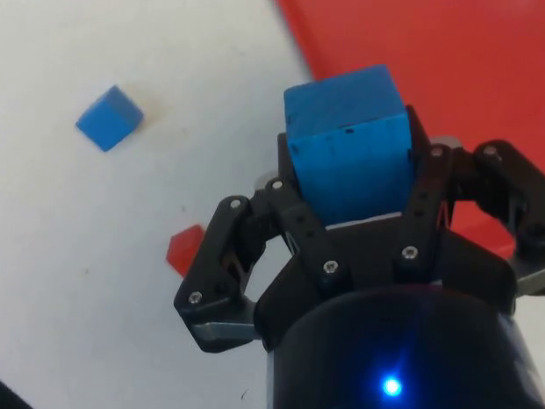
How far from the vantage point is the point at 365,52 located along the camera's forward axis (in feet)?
1.200

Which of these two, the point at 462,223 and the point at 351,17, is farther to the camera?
the point at 462,223

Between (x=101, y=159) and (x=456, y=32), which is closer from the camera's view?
(x=456, y=32)

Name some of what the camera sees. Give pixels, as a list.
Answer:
- block [348, 141]

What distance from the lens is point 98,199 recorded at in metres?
0.438

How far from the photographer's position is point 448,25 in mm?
355

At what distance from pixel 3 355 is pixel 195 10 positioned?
1.342ft

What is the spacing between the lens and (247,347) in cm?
53.9

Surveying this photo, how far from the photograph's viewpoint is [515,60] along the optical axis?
0.367 metres

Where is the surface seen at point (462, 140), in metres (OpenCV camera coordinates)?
(0.142, -0.048, 0.403)

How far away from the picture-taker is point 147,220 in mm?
450

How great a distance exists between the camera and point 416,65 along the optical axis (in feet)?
1.214

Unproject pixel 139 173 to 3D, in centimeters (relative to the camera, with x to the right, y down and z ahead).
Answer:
(-10.5, -2.5, 42.4)

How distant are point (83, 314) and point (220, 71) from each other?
0.923 feet

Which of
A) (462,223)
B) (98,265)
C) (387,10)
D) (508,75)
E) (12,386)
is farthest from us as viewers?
(12,386)

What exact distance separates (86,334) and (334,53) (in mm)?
362

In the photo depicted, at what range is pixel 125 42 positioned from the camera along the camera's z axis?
367 mm

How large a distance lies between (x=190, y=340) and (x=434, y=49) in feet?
1.151
